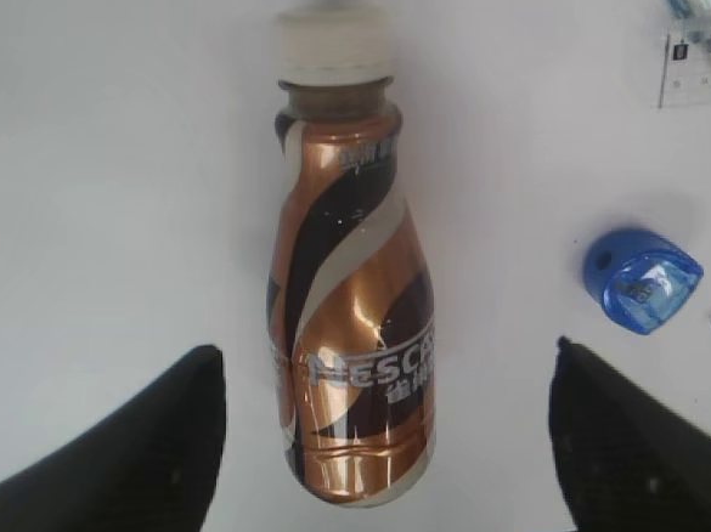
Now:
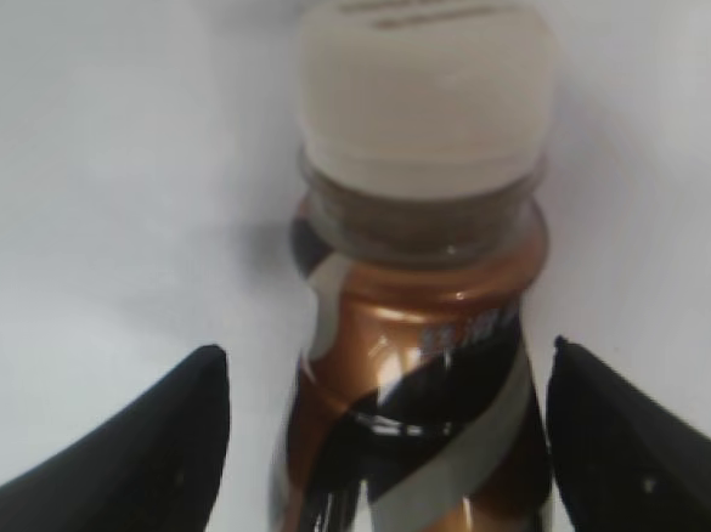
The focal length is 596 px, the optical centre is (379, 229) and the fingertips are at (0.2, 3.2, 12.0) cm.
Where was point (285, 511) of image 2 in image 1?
[278, 290]
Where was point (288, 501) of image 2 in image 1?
[278, 285]
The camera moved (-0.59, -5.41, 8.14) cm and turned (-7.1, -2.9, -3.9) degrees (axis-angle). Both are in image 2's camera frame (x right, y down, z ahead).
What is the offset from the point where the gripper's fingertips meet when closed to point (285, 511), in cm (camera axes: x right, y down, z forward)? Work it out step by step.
In image 1: (278, 290)
Lens distortion: small
Without the rotation = (278, 290) rotated by (7.1, 2.9, 3.9) degrees = (308, 210)
Shift in y = 210 - 511 = -301 px
Pixels from centre = 210 - 229 = -19 px
Depth = (focal length * move down - pixels from centre * move ahead) / shift = (596 * (-5.41) - (-19) * 8.14) / (-301) = (-3224.36 - (-154.66)) / (-301) = -3069.7 / (-301) = 10.2 cm
Right of the camera = (x - centre x) * depth / focal length = (285 - 379) * 10.2 / 596 = -1.6 cm
Down from the camera = (y - centre y) * depth / focal length = (511 - 229) * 10.2 / 596 = 4.8 cm
Offset = (right, down, depth) - fingertips = (-1.6, 4.8, 10.2) - (0.2, 3.2, 12.0) = (-1.8, 1.6, -1.8) cm
Would the fingertips close on that exact spot? yes
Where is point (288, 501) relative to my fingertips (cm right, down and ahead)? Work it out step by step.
In image 1: (278, 285)
Lens distortion: small
Without the rotation = (278, 285) rotated by (7.1, 2.9, 3.9) degrees = (308, 205)
Shift in y = 205 - 501 = -296 px
Pixels from centre = 205 - 229 = -24 px
Depth = (focal length * move down - pixels from centre * move ahead) / shift = (596 * (-5.41) - (-24) * 8.14) / (-296) = (-3224.36 - (-195.36)) / (-296) = -3029 / (-296) = 10.2 cm
Right of the camera = (x - centre x) * depth / focal length = (288 - 379) * 10.2 / 596 = -1.6 cm
Down from the camera = (y - centre y) * depth / focal length = (501 - 229) * 10.2 / 596 = 4.7 cm
Offset = (right, down, depth) - fingertips = (-1.6, 4.7, 10.2) - (0.2, 3.2, 12.0) = (-1.8, 1.5, -1.8) cm
Would the fingertips close on that exact spot? yes
